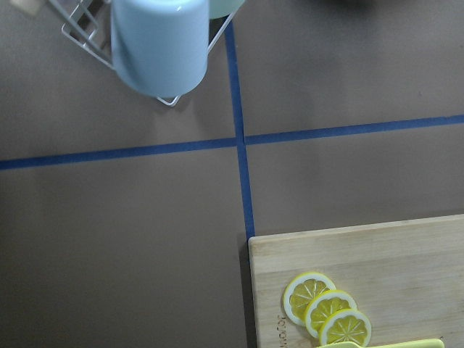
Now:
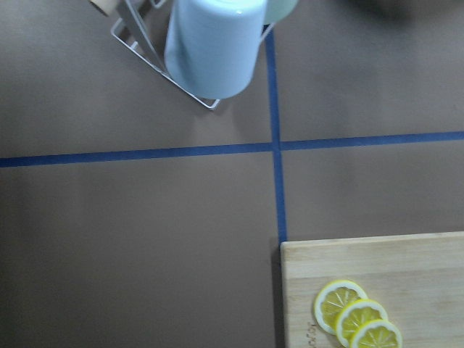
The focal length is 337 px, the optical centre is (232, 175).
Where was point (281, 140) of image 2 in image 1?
[245, 134]
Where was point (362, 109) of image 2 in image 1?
[326, 100]
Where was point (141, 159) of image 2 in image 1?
[102, 160]
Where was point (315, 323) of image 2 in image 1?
[284, 316]
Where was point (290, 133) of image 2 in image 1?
[254, 127]
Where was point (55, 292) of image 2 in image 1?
[21, 299]
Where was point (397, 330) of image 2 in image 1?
[366, 319]
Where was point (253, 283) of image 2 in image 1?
[223, 279]
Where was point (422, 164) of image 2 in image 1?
[387, 153]
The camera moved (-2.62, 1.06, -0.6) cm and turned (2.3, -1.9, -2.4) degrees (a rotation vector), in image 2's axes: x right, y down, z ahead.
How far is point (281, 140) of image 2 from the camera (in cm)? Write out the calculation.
In image 1: (245, 134)
Lens distortion: small
With the camera's turn undone = (245, 134) rotated by (-2.3, 1.9, 2.4) degrees = (258, 148)
Parallax in x = 258 - 281 = -23 px
Pixels from centre = 258 - 232 = 26 px
Depth = (focal length * move right - pixels from centre * move ahead) / parallax = (337 * (-2.62) - 26 * (-0.6)) / (-23) = (-882.94 - (-15.6)) / (-23) = -867.34 / (-23) = 37.7 cm
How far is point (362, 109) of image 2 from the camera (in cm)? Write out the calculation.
In image 1: (326, 100)
Lens distortion: small
With the camera's turn undone = (326, 100) rotated by (-2.3, 1.9, 2.4) degrees = (340, 118)
Parallax in x = 340 - 362 = -22 px
Pixels from centre = 340 - 232 = 108 px
Depth = (focal length * move right - pixels from centre * move ahead) / parallax = (337 * (-2.62) - 108 * (-0.6)) / (-22) = (-882.94 - (-64.8)) / (-22) = -818.14 / (-22) = 37.2 cm
